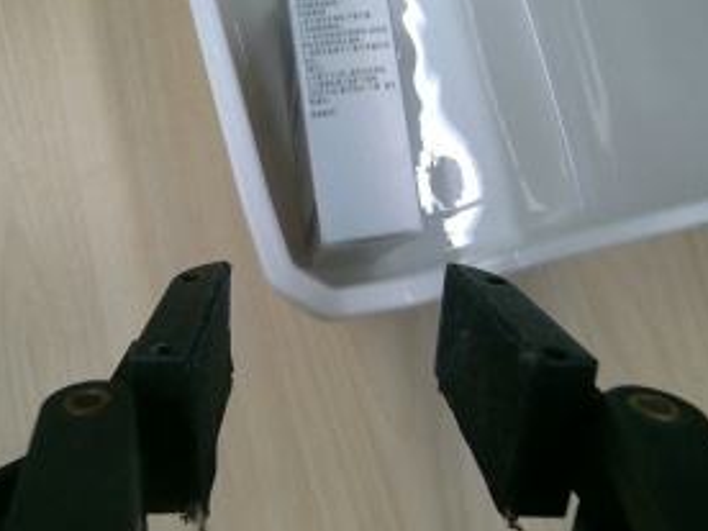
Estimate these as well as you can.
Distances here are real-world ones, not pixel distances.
Q1. The spot at (x=452, y=85) and the spot at (x=103, y=24): distance? Use a full sentence.
A1. From the spot at (x=452, y=85) to the spot at (x=103, y=24) it is 0.183 m.

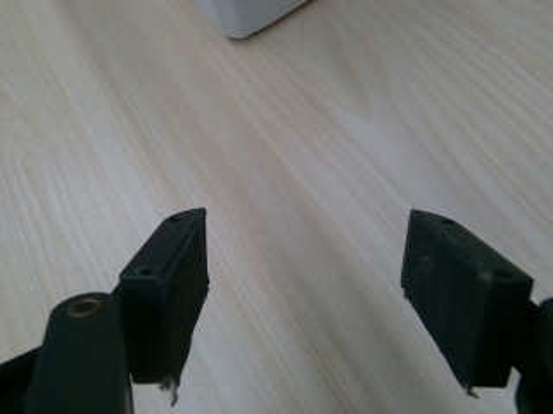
Q2. The spot at (x=370, y=383) and the spot at (x=493, y=78): distance? Use a full sentence.
A2. From the spot at (x=370, y=383) to the spot at (x=493, y=78) it is 0.163 m.

